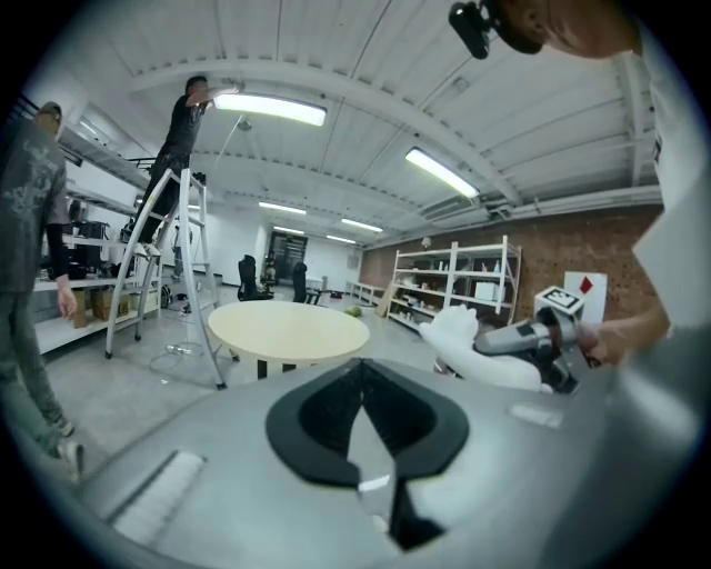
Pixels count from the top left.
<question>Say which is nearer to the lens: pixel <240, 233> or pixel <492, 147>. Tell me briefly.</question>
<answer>Pixel <492, 147> is in front.</answer>
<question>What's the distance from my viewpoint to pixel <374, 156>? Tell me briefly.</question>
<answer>Pixel <374, 156> sits about 2.10 metres away.</answer>
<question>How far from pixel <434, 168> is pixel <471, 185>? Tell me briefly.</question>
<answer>roughly 0.58 metres</answer>
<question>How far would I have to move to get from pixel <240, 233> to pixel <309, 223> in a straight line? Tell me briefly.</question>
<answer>2.09 metres</answer>
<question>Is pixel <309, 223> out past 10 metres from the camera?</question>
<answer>nope</answer>
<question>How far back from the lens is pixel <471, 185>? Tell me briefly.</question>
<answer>Somewhere near 1.72 metres.</answer>
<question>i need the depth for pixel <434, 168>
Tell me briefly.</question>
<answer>Roughly 1.61 metres.</answer>
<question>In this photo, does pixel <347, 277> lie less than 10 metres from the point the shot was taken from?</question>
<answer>yep</answer>
